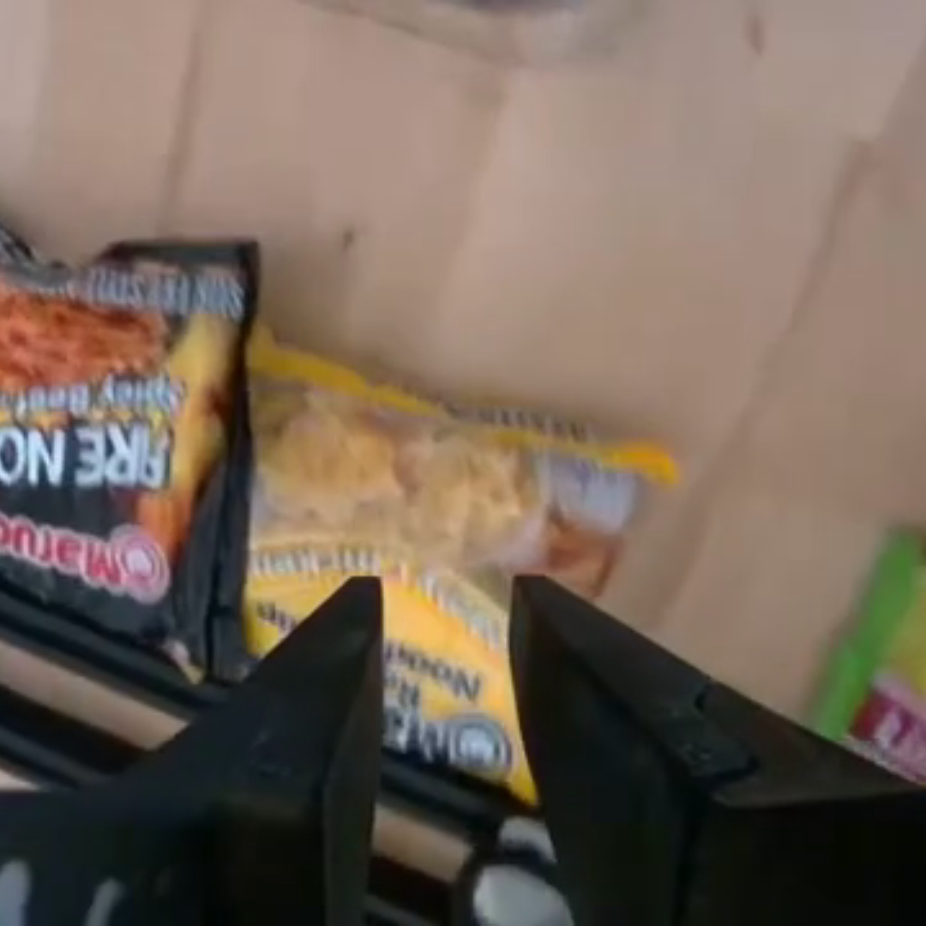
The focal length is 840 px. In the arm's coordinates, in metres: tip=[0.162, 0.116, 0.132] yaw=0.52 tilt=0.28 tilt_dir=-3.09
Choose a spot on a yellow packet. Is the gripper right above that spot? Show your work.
Yellow packet: pixel (428, 492)
Going straight down, the gripper lands at: (535, 454)
Gap right in the image: about -0.027 m
Gap up in the image: about -0.011 m
Image right, in the arm's axes = (cos(yaw), sin(yaw)) = (cos(0.52), sin(0.52)) = (0.868, 0.497)
Image up, in the arm's axes = (-sin(yaw), cos(yaw)) = (-0.497, 0.868)
Move = gap right * image right + gap up * image up = -0.027 * (0.868, 0.497) + (-0.011) * (-0.497, 0.868) = (-0.018, -0.023) m
New position = tip + move = (0.162, 0.116) + (-0.018, -0.023) = (0.144, 0.093) m
Distance to move = sqrt((-0.018)^2 + (-0.023)^2) = 0.029 m
Lined up (within 0.02 m)? 0.029 >= 0.02, so no
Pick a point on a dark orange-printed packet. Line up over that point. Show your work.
Dark orange-printed packet: pixel (57, 369)
Going straight down, the gripper lands at: (535, 454)
Gap right in the image: about -0.133 m
Gap up in the image: about 0.020 m
Image right, in the arm's axes = (cos(yaw), sin(yaw)) = (cos(0.52), sin(0.52)) = (0.868, 0.497)
Image up, in the arm's axes = (-sin(yaw), cos(yaw)) = (-0.497, 0.868)
Move = gap right * image right + gap up * image up = -0.133 * (0.868, 0.497) + 0.020 * (-0.497, 0.868) = (-0.125, -0.049) m
New position = tip + move = (0.162, 0.116) + (-0.125, -0.049) = (0.037, 0.067) m
Distance to move = sqrt((-0.125)^2 + (-0.049)^2) = 0.134 m
Already lined up (within 0.02 m)? 0.134 >= 0.02, so no
